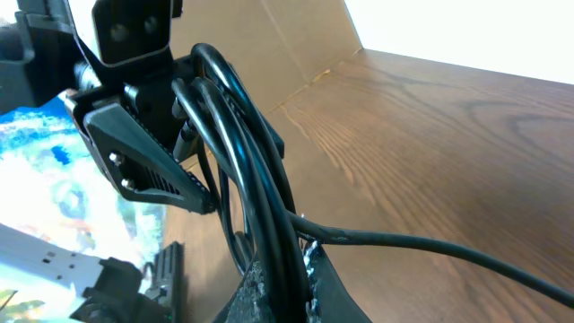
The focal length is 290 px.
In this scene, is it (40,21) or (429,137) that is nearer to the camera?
(40,21)

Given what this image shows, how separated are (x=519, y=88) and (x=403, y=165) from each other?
0.772 ft

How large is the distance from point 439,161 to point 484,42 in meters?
0.264

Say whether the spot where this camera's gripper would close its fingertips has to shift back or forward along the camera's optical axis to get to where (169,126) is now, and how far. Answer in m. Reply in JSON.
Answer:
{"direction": "forward", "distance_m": 0.109}

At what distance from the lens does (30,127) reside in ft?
2.645

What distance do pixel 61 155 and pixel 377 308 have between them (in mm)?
945

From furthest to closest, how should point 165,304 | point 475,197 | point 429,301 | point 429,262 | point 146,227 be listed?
point 146,227, point 165,304, point 475,197, point 429,262, point 429,301

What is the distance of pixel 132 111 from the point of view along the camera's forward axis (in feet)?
0.594

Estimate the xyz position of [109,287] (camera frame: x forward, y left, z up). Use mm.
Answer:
(414, 251, -184)

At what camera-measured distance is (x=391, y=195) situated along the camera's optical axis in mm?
464

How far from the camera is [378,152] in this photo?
553mm

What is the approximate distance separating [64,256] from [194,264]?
24.7 cm

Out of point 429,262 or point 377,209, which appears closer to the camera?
point 429,262

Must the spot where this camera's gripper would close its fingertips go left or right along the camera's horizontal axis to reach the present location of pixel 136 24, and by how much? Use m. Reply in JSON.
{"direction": "left", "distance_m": 0.079}

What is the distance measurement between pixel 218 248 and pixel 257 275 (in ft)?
1.835

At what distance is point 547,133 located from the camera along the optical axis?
1.320ft

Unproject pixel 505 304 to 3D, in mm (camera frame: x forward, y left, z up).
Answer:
(291, -224, -146)

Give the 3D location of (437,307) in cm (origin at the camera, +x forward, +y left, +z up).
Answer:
(32.0, -17.0, -16.4)

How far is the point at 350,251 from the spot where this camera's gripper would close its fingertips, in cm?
36.2

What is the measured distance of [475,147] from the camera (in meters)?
0.447

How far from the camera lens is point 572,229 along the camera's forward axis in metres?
0.308

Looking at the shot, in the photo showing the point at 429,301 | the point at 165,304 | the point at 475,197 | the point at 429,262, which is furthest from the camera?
the point at 165,304

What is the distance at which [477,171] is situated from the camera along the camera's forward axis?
41.5 cm

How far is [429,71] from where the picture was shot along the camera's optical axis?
26.14 inches

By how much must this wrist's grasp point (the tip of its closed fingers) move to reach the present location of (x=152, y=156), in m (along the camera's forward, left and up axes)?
(0.060, 0.070, 0.037)

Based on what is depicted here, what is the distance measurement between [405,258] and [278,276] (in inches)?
14.18

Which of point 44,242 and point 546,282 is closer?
point 546,282
